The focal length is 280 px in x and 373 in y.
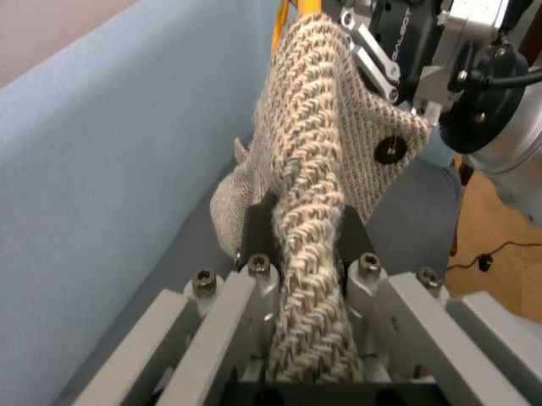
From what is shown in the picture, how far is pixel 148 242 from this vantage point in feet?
2.357

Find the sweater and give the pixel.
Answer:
(308, 161)

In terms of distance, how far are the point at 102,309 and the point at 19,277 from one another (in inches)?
7.52

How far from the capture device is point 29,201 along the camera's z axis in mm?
472

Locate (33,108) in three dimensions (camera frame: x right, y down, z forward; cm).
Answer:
(-40.7, -12.6, 47.2)

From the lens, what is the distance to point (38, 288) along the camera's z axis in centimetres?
51.9

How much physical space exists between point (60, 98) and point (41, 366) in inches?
16.25

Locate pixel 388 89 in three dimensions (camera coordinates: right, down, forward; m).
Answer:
(0.092, -0.066, 0.207)

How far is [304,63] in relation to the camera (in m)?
0.126

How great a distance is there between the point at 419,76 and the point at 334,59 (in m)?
0.116

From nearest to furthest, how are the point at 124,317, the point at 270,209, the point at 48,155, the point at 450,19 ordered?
the point at 270,209 < the point at 450,19 < the point at 48,155 < the point at 124,317

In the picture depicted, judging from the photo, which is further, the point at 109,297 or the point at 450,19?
the point at 109,297

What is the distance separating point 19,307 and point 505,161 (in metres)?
0.739

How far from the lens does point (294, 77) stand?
12.6cm

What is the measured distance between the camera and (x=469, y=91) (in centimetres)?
22.3

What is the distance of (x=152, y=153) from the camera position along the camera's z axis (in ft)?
2.154

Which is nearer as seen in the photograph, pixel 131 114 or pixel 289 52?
pixel 289 52

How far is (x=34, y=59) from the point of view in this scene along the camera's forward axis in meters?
0.543
